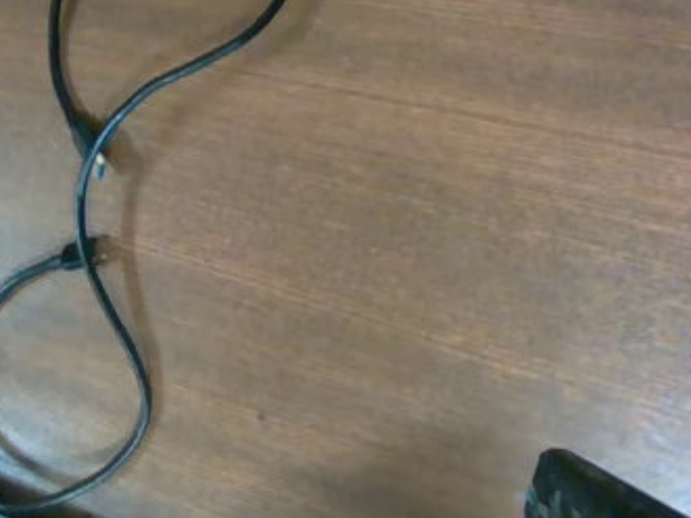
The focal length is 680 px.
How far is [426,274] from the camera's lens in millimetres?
330

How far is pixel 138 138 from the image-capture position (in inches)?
13.95

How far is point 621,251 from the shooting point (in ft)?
1.04

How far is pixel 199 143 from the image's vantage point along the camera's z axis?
0.35m

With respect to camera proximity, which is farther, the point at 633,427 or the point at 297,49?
the point at 297,49

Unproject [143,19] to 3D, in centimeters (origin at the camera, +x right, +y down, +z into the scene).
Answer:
(-11.1, -13.3, 35.7)

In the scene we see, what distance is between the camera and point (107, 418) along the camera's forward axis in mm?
351

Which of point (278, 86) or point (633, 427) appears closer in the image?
point (633, 427)

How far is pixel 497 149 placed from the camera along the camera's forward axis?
1.074ft

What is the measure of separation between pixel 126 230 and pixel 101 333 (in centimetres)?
5.7

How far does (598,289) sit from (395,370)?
0.309 ft

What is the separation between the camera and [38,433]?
1.169ft

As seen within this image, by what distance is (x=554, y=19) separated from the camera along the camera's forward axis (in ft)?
1.07

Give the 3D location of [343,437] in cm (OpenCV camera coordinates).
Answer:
(-0.3, 8.5, 33.2)

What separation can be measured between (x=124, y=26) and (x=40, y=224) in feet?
0.40

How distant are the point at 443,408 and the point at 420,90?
14.9cm

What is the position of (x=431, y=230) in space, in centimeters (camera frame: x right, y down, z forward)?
(3.8, -1.4, 33.0)

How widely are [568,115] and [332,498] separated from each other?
0.21 metres

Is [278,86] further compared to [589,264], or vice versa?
[278,86]

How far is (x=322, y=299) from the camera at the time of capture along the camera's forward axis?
1.103 ft

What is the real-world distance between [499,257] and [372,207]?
62mm
